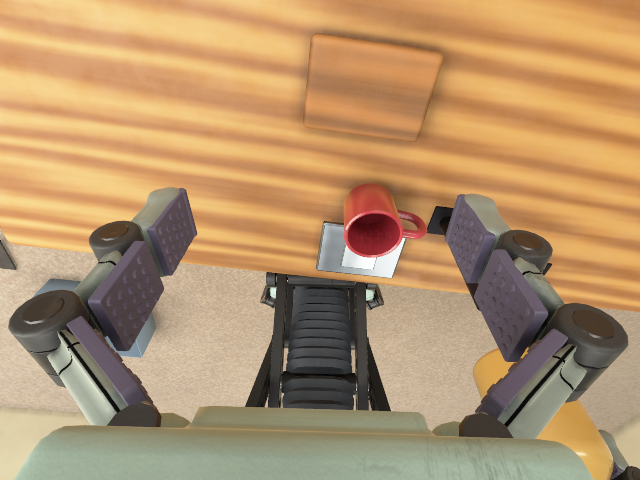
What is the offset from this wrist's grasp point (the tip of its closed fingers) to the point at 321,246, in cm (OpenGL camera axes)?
(0.2, -2.0, -33.9)

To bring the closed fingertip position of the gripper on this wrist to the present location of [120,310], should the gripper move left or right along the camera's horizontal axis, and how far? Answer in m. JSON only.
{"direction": "left", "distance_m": 0.056}

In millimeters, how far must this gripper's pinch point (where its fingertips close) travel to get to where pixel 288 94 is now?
268

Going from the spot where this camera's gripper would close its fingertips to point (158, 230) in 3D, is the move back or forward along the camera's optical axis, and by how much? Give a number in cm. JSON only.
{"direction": "back", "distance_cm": 2.6}

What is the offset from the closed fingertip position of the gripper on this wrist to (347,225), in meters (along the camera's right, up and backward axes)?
(0.031, 0.005, -0.239)

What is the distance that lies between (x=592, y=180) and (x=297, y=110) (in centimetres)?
37.0

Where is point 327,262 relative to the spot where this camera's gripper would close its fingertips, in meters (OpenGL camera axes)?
(0.011, -0.044, -0.357)

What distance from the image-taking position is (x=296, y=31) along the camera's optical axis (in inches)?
12.85

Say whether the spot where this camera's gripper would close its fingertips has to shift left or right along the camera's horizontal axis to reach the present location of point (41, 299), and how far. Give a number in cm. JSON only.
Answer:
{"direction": "left", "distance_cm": 7.0}

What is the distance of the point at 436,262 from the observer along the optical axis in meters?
0.502

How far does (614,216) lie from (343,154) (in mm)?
372

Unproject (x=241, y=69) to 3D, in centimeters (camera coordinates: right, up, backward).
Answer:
(-8.1, 17.6, -34.8)

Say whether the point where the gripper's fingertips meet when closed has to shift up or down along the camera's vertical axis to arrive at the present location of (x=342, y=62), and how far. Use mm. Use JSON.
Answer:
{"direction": "up", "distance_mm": 161}

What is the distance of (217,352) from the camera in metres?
1.944

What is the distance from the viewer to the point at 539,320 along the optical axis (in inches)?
3.38

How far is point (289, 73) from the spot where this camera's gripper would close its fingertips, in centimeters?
26.7

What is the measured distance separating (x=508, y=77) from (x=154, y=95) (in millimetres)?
375

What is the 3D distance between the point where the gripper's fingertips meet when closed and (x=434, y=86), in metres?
0.271

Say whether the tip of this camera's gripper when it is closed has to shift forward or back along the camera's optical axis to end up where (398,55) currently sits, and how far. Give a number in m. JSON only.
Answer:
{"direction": "forward", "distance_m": 0.181}

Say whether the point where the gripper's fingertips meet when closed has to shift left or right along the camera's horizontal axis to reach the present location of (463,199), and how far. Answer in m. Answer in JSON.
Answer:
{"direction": "right", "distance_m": 0.054}
